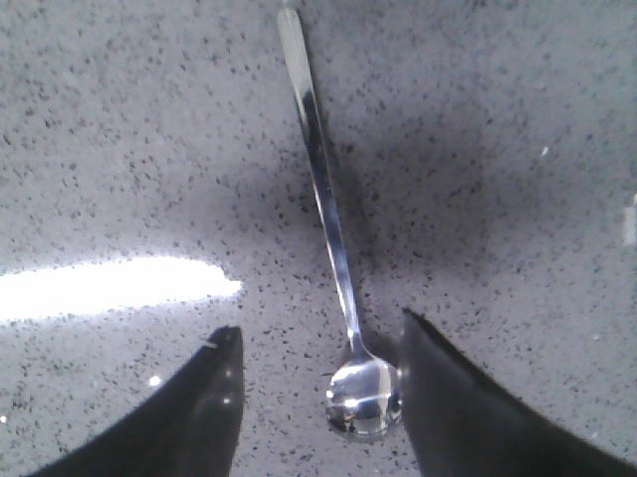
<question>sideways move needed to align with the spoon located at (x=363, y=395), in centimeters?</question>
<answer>right 1.7</answer>
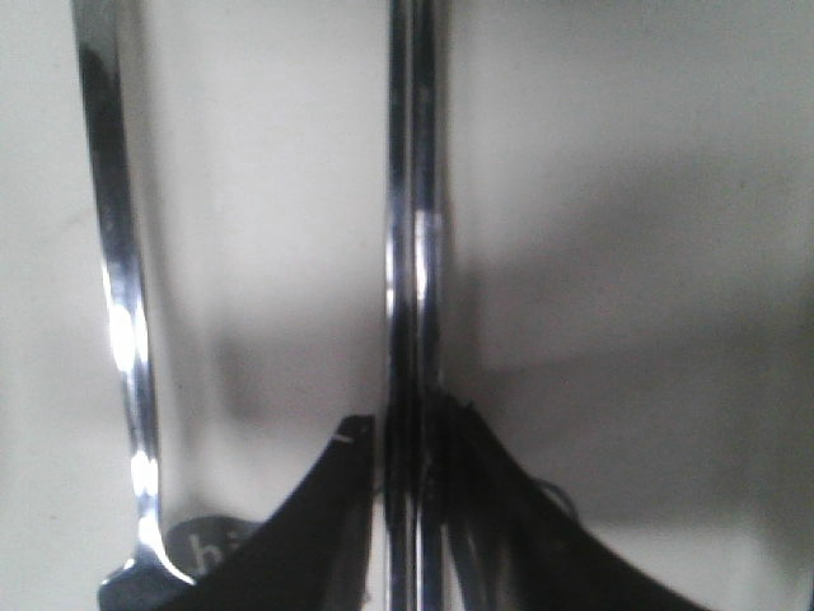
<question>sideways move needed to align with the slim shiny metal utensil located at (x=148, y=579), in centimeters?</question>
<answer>left 5.5</answer>
